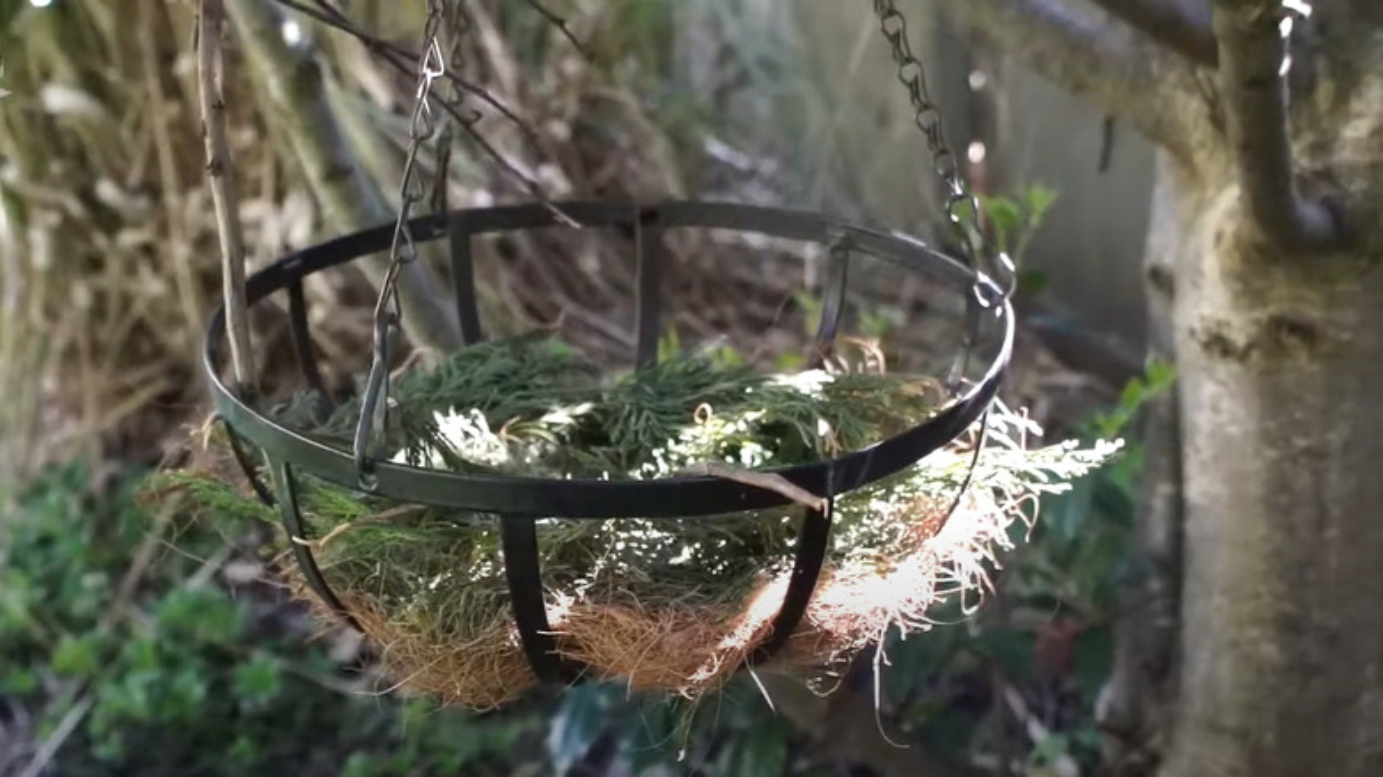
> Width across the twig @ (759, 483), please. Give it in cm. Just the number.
0.6
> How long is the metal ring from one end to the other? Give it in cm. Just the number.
34.2
